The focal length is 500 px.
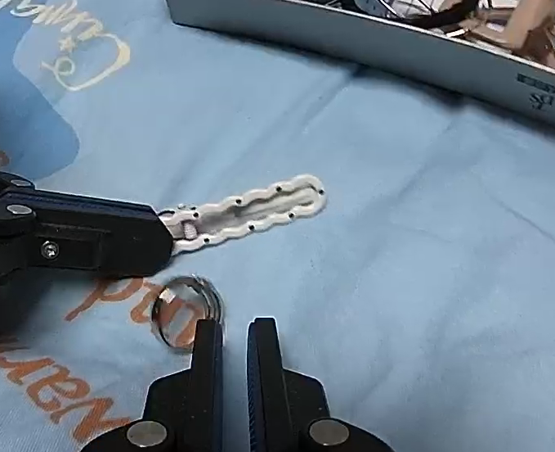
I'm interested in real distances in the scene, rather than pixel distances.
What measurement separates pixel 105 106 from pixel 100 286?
0.09 meters

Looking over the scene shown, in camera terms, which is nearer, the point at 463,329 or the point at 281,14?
the point at 463,329

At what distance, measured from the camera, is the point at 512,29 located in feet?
0.56

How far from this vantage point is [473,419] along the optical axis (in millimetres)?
96

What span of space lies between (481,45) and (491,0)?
0.137ft

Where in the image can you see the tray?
[386, 55]

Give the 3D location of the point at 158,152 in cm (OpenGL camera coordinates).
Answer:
(-4.2, 2.6, -17.3)

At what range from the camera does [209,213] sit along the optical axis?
0.498ft

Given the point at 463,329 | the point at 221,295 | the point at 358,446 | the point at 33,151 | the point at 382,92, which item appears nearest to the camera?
the point at 358,446

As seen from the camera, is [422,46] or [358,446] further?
[422,46]

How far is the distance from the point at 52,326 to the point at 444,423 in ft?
0.35

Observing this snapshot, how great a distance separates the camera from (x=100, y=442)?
76 millimetres

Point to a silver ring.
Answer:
(185, 300)

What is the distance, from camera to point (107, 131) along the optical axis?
18.2 centimetres

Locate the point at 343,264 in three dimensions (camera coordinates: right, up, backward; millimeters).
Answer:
(18, -10, -134)

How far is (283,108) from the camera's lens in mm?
191

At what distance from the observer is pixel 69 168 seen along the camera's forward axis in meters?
0.17

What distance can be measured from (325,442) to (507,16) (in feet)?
0.58

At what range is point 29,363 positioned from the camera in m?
0.12
